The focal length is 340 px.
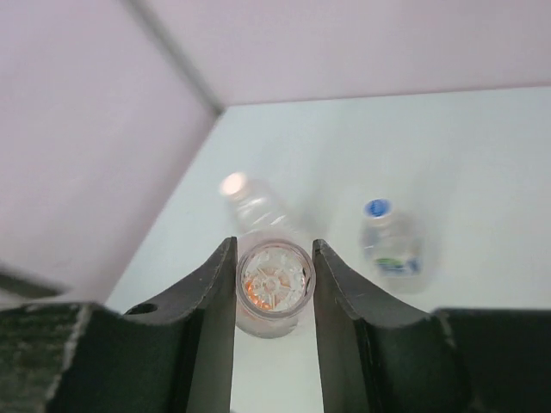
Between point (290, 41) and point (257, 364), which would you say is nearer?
point (257, 364)

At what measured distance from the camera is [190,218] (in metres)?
0.819

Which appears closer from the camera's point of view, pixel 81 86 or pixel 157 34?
pixel 81 86

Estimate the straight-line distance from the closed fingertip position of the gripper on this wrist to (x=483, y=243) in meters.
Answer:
0.462

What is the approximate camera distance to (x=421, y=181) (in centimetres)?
59.5

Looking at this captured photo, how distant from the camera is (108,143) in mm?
817

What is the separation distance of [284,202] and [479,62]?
1.482 feet

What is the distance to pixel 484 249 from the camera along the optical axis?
49.0 cm

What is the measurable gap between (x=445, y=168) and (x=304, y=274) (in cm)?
53.6

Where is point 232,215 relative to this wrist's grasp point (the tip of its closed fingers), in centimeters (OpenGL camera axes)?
(-6.6, 0.7, -34.0)

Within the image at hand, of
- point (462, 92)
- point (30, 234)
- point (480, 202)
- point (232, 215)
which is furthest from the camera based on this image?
point (30, 234)

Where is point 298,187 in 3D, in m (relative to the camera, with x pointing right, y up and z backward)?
(0.040, 0.046, -0.719)

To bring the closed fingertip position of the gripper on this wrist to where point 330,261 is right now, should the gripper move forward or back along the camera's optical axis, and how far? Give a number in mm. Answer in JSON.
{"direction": "back", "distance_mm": 36}

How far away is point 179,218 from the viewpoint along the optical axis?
2.741 ft

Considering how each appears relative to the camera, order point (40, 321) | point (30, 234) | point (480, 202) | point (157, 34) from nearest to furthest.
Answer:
point (40, 321) → point (480, 202) → point (30, 234) → point (157, 34)

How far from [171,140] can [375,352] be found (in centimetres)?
99.2

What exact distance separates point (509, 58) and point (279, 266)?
0.663 metres

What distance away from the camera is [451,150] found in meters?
0.602

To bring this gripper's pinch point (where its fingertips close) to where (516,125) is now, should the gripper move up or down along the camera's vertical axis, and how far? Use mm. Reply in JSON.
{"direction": "up", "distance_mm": 160}

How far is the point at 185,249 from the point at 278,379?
36.8 centimetres

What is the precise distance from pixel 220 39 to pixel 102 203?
496mm

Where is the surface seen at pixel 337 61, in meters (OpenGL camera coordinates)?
(0.128, 0.323, -0.735)

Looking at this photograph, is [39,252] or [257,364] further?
[39,252]

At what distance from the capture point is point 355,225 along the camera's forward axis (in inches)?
23.96

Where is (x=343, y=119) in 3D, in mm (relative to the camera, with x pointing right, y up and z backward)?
(145, 204, -766)

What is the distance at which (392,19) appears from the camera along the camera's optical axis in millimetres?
608

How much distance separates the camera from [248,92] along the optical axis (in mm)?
943
